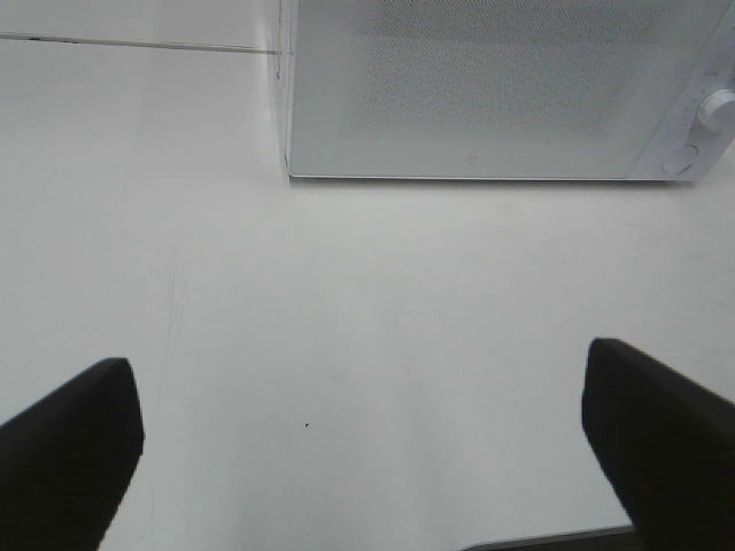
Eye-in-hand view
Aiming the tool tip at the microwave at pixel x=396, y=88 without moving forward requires 0.030 m to the right and 0.032 m up.
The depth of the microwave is 0.451 m.
